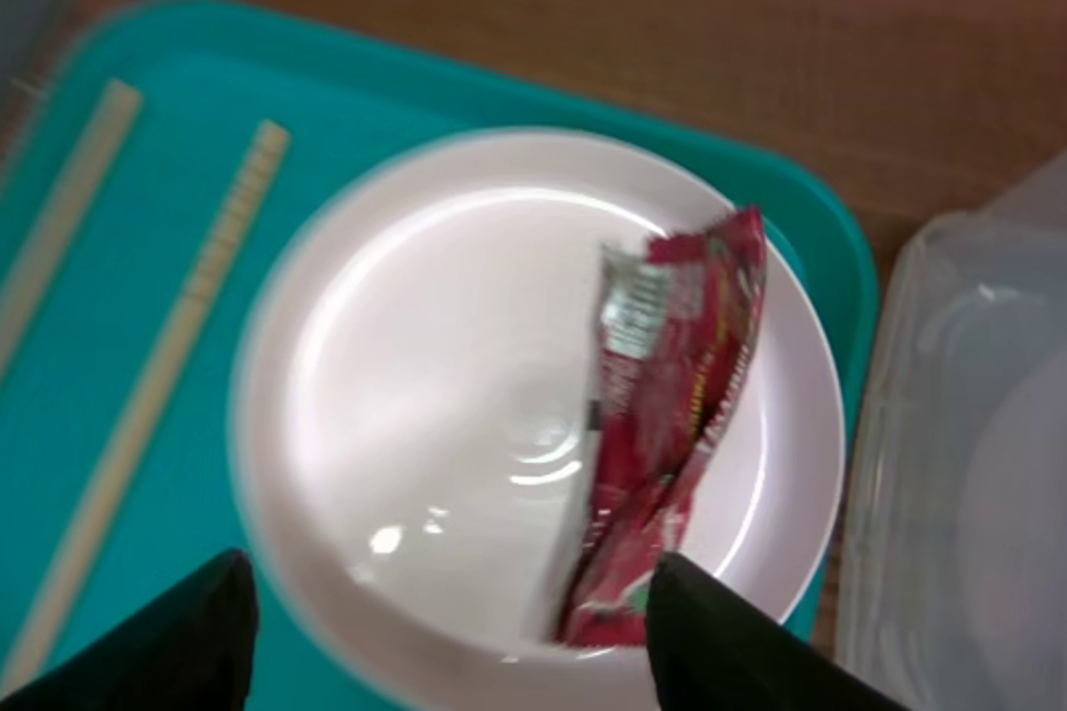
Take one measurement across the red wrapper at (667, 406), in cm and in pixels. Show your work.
True size ≈ 12.6 cm
Edge pixels: (638, 643), (689, 235)
Size in the image = √((689 − 638)² + (643 − 235)²) = 411 px
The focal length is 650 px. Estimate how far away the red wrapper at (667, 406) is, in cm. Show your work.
Distance = focal length × true size / size in the image = 650 × 12.6 / 411 = 19.9 cm
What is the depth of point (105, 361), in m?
0.235
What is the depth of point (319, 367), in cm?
22.1
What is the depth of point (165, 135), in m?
0.255
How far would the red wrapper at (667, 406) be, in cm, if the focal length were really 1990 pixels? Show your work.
Distance = focal length × true size / size in the image = 1990 × 12.6 / 411 = 61.0 cm
